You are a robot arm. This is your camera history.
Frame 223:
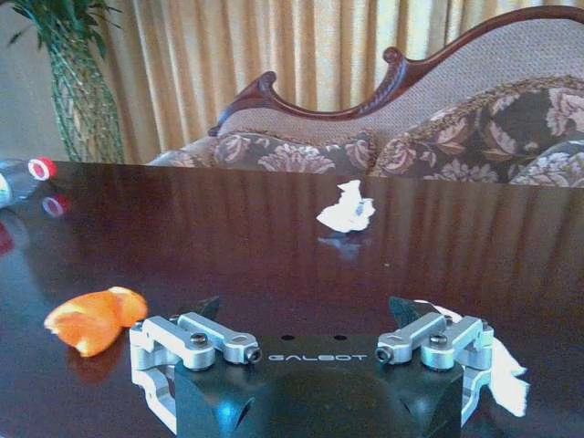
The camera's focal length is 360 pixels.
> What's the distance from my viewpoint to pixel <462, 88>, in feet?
4.6
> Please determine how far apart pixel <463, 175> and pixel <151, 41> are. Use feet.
6.9
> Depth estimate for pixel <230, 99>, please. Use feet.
7.7
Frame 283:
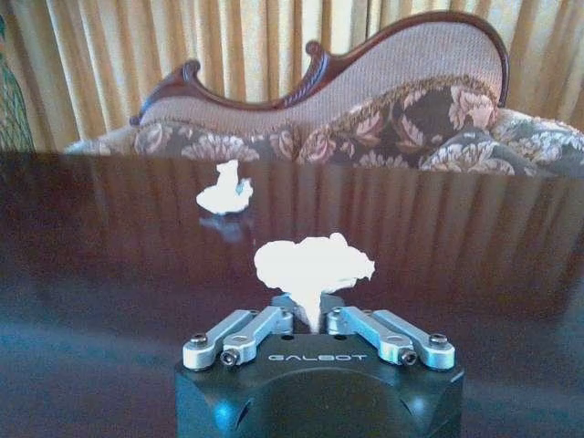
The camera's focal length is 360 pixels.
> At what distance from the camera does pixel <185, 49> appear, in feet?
6.9
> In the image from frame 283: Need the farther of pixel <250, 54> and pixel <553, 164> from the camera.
pixel <250, 54>
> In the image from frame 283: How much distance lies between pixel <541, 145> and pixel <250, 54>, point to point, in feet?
5.2
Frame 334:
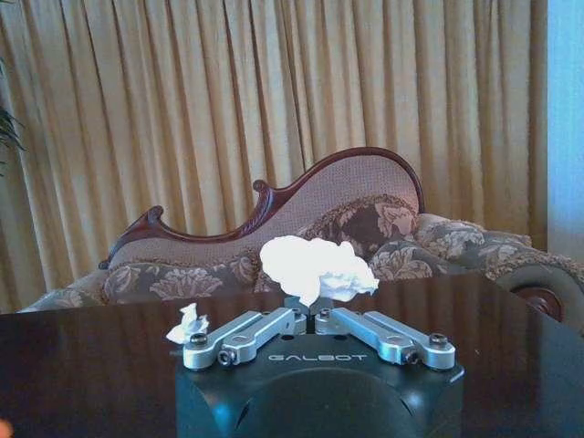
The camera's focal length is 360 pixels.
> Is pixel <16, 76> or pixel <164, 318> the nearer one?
pixel <164, 318>
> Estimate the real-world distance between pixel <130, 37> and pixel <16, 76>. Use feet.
2.5
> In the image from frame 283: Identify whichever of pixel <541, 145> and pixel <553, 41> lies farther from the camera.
pixel <553, 41>
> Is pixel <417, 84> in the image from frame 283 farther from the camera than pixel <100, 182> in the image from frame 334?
No
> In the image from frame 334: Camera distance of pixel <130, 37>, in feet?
7.3
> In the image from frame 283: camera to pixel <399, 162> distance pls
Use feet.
4.4
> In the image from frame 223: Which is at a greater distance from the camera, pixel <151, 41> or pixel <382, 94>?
pixel <151, 41>
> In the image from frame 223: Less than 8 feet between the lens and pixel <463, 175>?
Yes
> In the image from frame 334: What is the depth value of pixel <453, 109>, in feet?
7.4
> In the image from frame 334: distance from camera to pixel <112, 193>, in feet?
7.8
